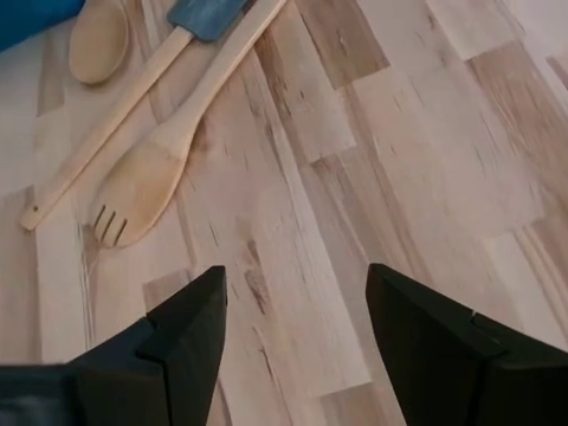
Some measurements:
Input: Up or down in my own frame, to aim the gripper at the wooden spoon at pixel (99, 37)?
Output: up
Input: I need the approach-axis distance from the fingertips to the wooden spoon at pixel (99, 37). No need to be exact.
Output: 12 inches
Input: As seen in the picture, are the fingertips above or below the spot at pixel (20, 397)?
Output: above
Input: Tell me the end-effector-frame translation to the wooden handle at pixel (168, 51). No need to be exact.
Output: left by 4 inches / up by 3 inches / forward by 10 inches
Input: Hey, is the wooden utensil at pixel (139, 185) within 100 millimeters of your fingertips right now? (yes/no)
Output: no
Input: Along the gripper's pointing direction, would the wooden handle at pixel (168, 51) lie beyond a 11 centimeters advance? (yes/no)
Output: yes
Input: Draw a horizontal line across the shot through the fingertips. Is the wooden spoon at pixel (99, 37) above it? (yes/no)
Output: yes
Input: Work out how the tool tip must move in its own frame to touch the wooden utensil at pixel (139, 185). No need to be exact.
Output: left by 4 inches / down by 1 inch / forward by 7 inches
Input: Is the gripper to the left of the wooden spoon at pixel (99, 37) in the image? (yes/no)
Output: no
